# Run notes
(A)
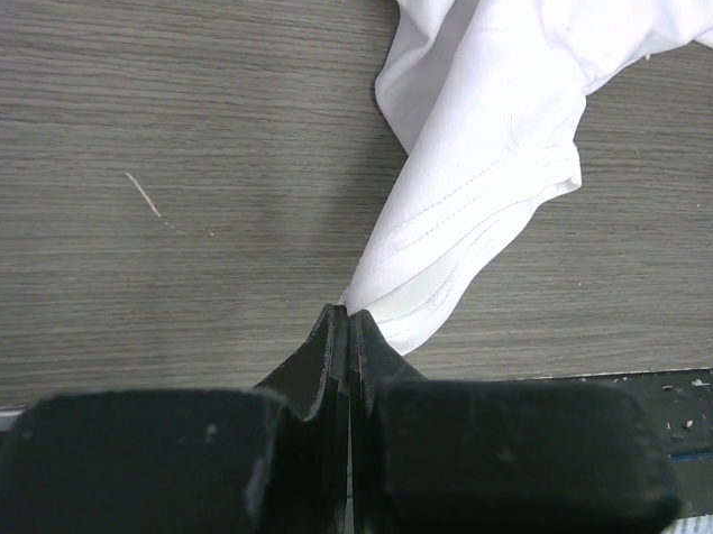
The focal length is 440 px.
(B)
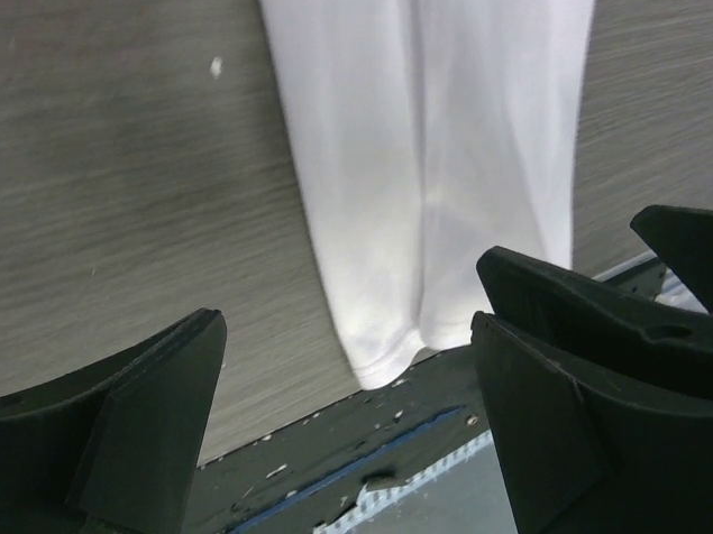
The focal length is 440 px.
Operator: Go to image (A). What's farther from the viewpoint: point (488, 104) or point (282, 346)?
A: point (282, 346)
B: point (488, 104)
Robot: A
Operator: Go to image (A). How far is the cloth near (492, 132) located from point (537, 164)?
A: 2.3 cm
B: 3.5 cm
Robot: B
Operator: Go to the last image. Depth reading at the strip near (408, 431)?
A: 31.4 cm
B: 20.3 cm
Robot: A
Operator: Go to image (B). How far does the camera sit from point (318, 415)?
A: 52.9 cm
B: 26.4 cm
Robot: B
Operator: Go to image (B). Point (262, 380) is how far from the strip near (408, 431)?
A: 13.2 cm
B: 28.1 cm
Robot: A
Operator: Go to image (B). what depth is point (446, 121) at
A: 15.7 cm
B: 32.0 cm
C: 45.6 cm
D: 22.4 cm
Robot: D
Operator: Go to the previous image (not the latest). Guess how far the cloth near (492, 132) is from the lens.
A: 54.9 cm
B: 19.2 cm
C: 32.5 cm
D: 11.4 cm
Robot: B
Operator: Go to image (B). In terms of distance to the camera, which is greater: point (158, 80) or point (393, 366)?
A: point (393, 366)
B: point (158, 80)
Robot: A
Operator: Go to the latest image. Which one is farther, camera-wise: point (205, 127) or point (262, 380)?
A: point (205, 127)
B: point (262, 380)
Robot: B
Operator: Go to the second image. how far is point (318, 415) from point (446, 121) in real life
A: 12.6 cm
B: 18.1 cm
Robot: B
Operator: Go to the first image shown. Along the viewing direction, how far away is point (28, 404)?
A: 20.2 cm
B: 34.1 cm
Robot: A
